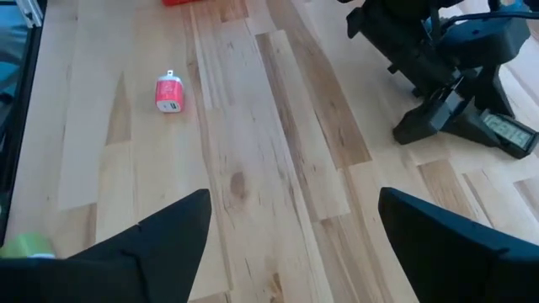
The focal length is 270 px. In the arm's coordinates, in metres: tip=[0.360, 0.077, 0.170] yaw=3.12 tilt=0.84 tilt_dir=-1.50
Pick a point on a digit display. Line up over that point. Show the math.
Digit display: pixel (515, 135)
Where the gripper would land: (303, 254)
Gap right in the picture ≈ 0.239 m
Gap up in the picture ≈ 0.122 m
Picture right, in the arm's axes = (cos(yaw), sin(yaw)) = (cos(3.12), sin(3.12)) = (-1.000, 0.022)
Picture up, in the arm's axes = (-sin(yaw), cos(yaw)) = (-0.022, -1.000)
Move = gap right * picture right + gap up * picture up = 0.239 * (-1.000, 0.022) + 0.122 * (-0.022, -1.000) = (-0.242, -0.117) m
New position = tip + move = (0.360, 0.077) + (-0.242, -0.117) = (0.118, -0.040) m
Length of the move = sqrt((-0.242)^2 + (-0.117)^2) = 0.269 m
Lined up before moving (within 0.02 m)? 0.269 >= 0.02, so no
